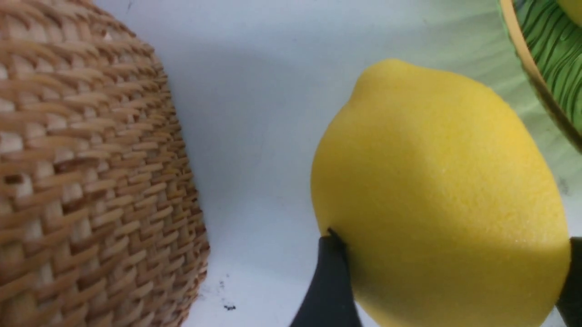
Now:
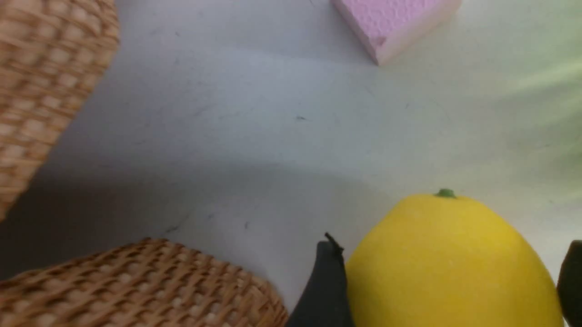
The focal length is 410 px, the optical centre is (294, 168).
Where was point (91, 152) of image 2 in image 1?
out of view
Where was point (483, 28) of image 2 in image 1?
out of view
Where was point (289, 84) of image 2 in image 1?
out of view
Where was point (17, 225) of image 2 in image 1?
out of view
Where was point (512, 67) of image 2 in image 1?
out of view
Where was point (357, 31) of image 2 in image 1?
out of view
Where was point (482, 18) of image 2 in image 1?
out of view
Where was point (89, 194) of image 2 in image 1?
out of view
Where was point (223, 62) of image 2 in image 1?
out of view
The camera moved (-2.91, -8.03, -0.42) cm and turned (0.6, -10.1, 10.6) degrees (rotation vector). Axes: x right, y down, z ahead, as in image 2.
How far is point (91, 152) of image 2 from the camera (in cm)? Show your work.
In image 1: out of view, so can't triangulate
Depth by eye: about 18.7 cm
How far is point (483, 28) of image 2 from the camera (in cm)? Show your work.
In image 1: out of view, so can't triangulate
Depth by eye: about 15.3 cm
